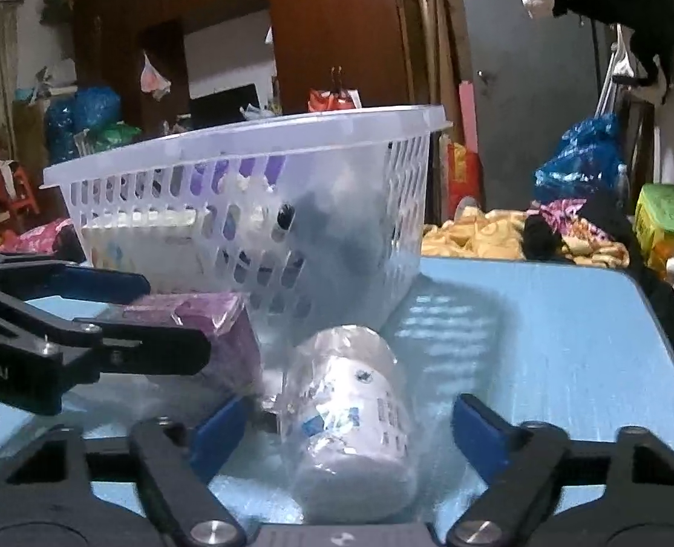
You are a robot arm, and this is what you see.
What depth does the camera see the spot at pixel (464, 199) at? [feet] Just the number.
8.4
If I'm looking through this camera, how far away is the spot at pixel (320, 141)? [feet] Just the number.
0.6
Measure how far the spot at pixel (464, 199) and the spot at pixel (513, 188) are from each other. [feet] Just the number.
1.1
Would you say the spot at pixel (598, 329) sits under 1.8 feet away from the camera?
yep
